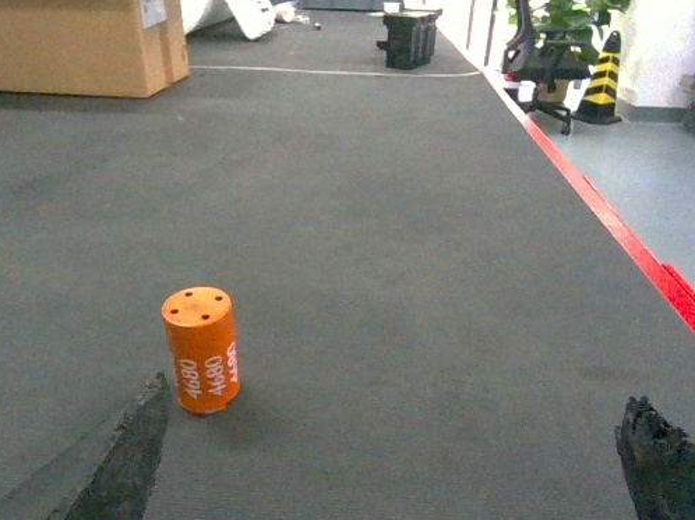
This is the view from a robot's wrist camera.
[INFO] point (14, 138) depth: 930 millimetres
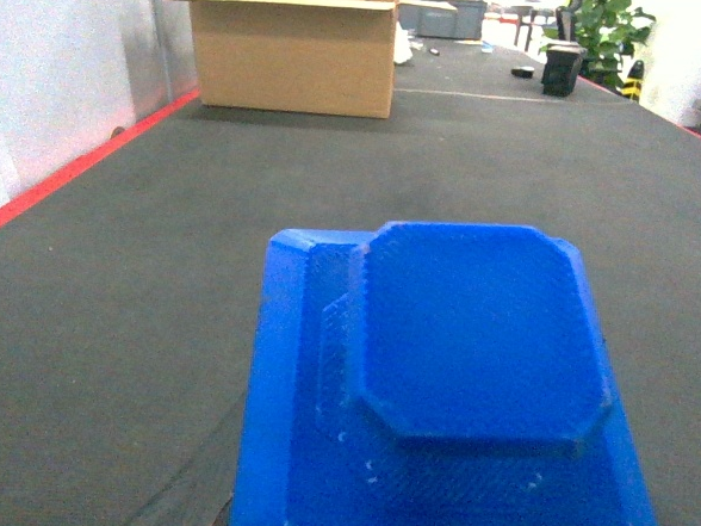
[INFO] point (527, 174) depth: 883 millimetres
